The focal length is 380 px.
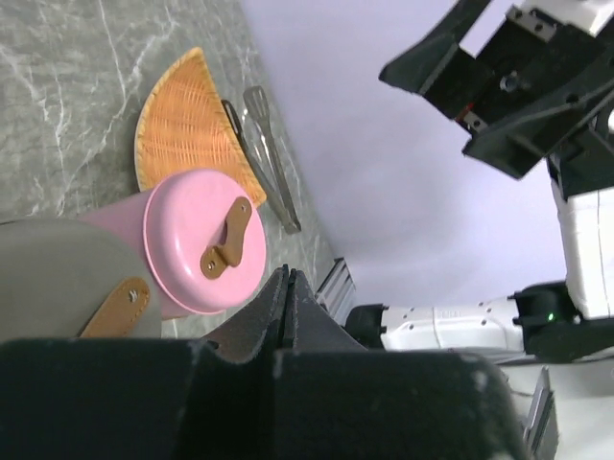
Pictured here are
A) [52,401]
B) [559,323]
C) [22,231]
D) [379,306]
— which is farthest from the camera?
[379,306]

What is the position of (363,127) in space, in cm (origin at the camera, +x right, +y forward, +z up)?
(12.2, 79.8, 22.2)

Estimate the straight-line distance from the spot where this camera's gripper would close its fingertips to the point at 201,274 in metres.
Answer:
0.12

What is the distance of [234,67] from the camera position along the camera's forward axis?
665 millimetres

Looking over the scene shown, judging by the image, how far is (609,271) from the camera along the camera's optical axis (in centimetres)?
42.8

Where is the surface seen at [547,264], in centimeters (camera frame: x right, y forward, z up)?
(50.1, 77.2, -6.8)

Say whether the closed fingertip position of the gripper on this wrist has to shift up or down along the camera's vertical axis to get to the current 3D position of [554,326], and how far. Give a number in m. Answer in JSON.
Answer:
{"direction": "down", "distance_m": 0.102}

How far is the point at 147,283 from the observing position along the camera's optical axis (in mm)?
201

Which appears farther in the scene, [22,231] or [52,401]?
[22,231]

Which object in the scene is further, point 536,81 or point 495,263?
point 495,263

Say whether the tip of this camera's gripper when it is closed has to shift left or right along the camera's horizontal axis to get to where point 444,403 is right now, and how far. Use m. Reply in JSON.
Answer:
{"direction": "right", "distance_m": 0.017}

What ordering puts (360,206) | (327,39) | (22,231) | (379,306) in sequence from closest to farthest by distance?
(22,231) < (379,306) < (327,39) < (360,206)

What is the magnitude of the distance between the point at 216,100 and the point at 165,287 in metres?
0.35

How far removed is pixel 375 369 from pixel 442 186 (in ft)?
2.67

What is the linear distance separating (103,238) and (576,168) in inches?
15.84

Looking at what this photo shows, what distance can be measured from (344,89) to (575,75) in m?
0.56

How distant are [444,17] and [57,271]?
32.0cm

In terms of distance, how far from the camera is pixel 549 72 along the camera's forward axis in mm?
278

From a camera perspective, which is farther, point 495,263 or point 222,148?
point 495,263

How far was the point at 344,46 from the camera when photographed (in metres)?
0.75

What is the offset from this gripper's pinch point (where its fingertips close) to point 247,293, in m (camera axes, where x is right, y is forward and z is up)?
(-0.039, 0.136, -0.029)

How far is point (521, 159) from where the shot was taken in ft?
0.93

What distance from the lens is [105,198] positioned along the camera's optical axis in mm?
378

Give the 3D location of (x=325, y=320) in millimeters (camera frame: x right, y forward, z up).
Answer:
(5, 92, -22)

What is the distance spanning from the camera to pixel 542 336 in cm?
47.8

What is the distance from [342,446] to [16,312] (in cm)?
15.6

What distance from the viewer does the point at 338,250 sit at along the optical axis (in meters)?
0.92
